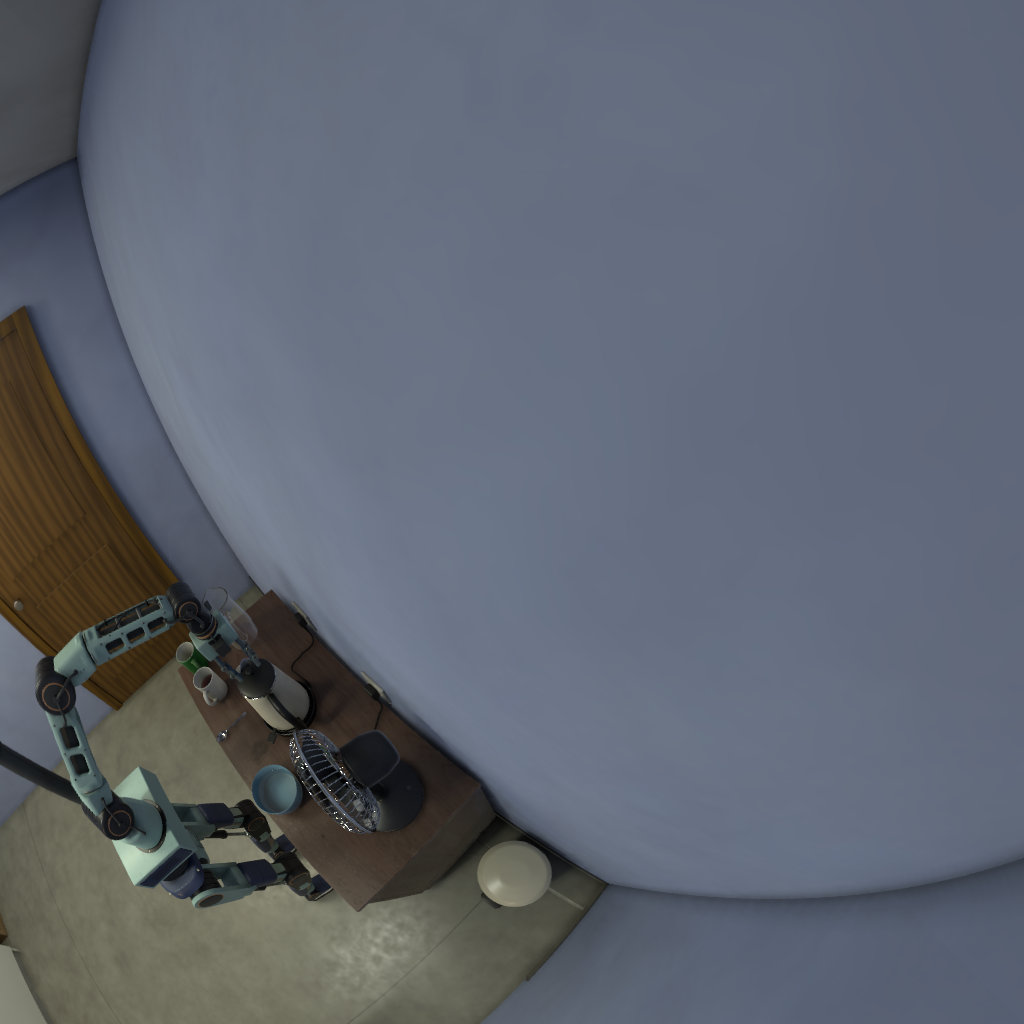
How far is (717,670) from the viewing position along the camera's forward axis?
6.88 inches

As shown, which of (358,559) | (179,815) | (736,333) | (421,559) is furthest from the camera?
(179,815)

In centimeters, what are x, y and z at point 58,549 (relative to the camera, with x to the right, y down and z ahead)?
(-214.7, 17.7, 127.0)

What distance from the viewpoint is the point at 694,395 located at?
11.4 cm

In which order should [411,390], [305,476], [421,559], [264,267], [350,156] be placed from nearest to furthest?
[350,156] → [411,390] → [264,267] → [421,559] → [305,476]

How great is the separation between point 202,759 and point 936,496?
2.642 meters

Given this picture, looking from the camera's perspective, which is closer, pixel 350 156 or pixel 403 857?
pixel 350 156

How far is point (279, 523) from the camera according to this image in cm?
61.2

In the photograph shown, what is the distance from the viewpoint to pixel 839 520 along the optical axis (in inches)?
4.05

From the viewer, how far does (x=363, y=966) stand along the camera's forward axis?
1.007 meters

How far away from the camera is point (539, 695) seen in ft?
1.071

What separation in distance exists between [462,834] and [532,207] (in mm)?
1597

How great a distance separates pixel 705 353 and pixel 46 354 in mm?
2244

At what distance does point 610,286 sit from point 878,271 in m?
0.072

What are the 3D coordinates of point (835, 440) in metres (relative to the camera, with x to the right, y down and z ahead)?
(0.085, -0.019, 0.092)

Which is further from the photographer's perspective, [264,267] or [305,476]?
[305,476]

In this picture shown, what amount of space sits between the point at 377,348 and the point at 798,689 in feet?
0.809

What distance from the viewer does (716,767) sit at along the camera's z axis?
226 millimetres

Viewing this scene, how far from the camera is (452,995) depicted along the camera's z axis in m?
0.941

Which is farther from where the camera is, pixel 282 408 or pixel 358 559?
pixel 358 559

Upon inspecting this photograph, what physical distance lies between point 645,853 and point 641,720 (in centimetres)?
48.7

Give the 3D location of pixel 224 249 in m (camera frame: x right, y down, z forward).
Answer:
(-0.219, -0.200, 0.241)

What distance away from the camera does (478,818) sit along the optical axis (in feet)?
4.104
